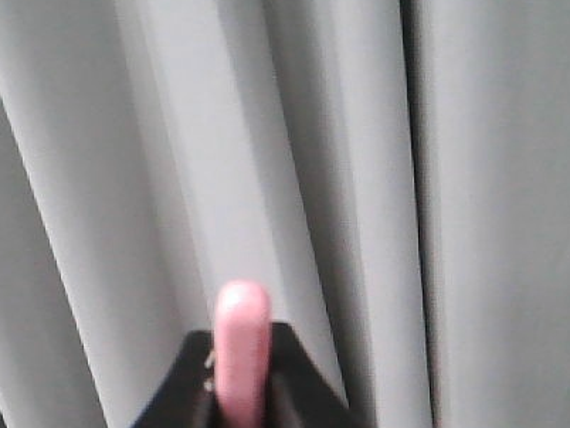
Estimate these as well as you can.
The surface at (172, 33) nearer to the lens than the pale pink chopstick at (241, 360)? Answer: no
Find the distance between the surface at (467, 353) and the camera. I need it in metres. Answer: approx. 0.473 metres
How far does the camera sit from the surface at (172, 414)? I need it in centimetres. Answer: approx. 8.6 centimetres
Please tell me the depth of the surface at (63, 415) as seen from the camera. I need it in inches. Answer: approx. 22.0 inches
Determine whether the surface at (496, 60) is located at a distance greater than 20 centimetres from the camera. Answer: yes
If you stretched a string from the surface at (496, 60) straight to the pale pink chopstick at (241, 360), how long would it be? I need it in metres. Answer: approx. 0.349 metres
